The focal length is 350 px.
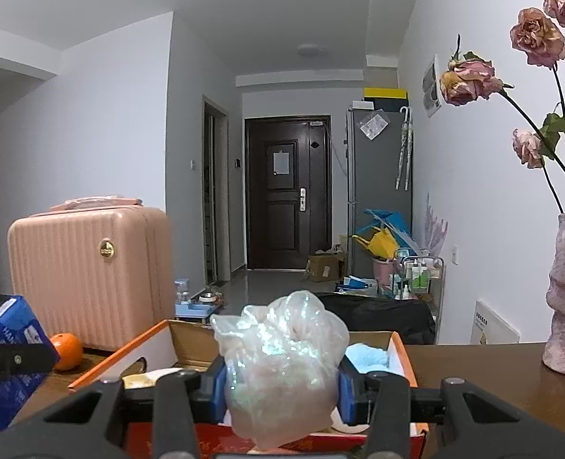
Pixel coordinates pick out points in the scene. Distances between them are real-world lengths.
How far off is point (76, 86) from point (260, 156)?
8.843 feet

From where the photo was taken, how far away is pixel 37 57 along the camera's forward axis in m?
2.543

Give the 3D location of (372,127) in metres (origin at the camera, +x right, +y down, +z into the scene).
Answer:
(0.765, -0.888, 2.891)

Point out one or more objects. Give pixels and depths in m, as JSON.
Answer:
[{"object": "crumpled iridescent plastic bag", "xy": [282, 368], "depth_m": 0.105}]

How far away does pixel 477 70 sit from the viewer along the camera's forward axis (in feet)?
0.991

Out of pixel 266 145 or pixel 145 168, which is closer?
pixel 145 168

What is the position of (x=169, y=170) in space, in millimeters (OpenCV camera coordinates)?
(-929, -507, 2820)

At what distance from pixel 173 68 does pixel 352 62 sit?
7.391 ft

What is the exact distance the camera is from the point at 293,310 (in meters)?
0.123

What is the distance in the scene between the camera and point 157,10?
8.283ft

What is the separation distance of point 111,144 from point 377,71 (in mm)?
2735

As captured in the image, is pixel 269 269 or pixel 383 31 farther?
pixel 269 269

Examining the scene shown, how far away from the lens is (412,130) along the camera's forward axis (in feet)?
9.224

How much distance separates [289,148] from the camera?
15.781 ft

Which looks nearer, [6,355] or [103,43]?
[6,355]

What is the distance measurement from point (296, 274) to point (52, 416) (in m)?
4.628

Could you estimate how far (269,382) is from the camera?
0.338 ft

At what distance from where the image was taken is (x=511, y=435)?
52 mm
